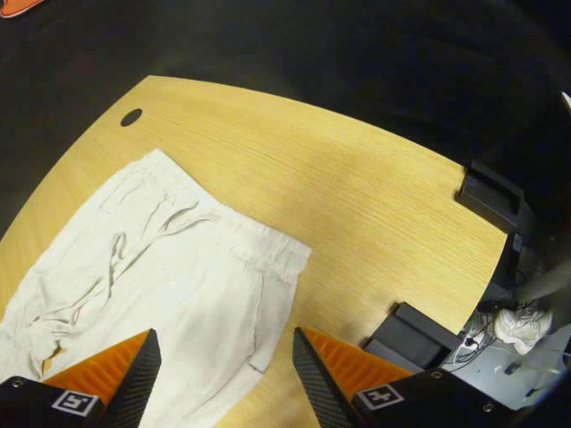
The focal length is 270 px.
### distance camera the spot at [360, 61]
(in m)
0.614 metres

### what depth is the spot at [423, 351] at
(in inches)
6.9 inches

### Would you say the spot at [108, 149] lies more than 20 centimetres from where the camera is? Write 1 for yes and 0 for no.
1

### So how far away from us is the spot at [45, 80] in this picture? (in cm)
27.6 centimetres

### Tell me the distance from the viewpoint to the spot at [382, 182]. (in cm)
27.3 centimetres

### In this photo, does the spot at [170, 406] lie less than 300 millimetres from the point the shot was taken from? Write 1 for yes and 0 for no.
1

